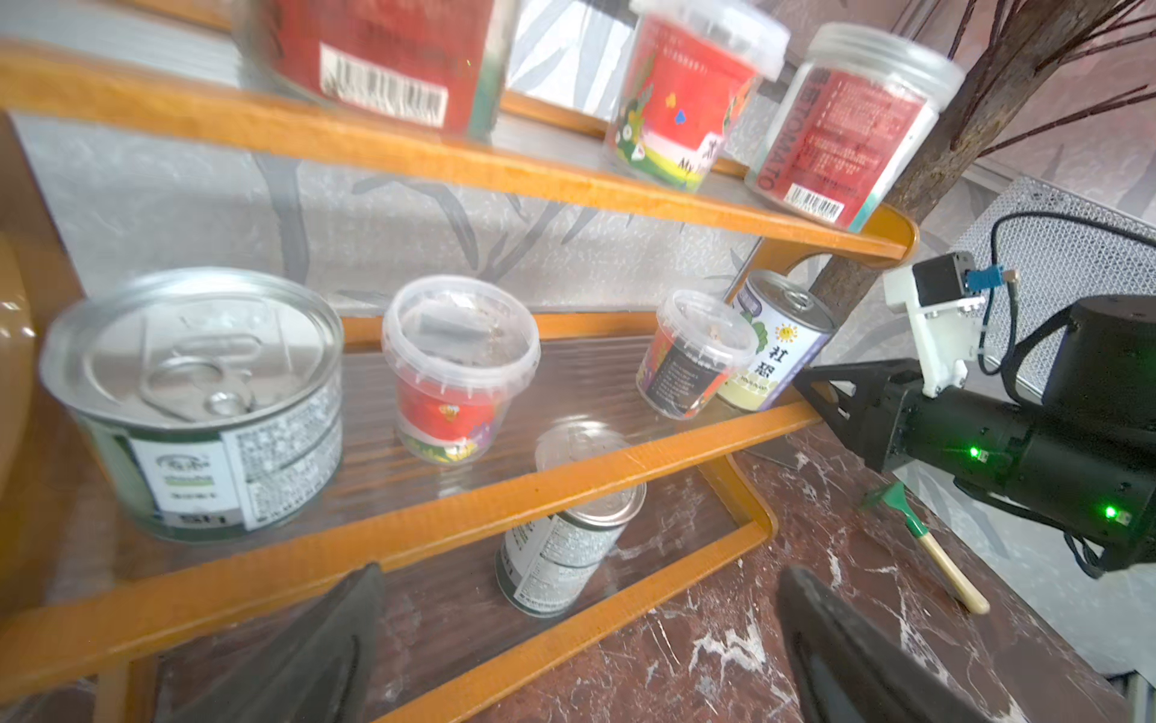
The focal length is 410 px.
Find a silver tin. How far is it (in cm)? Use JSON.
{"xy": [190, 367], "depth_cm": 12.7}
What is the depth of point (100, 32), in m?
0.10
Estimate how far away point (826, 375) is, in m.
0.35
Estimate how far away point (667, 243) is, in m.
0.72
